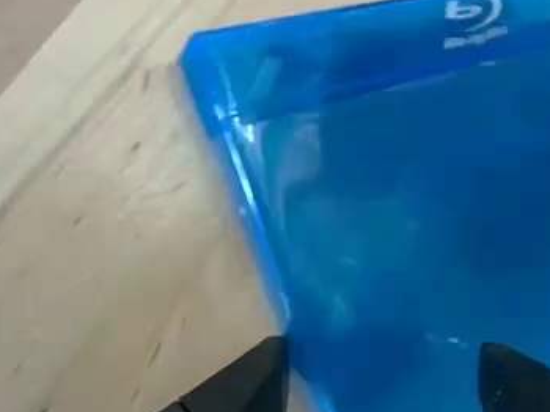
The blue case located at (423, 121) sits 12 centimetres from the camera.
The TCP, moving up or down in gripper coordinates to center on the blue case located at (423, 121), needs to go 5 centimetres up.
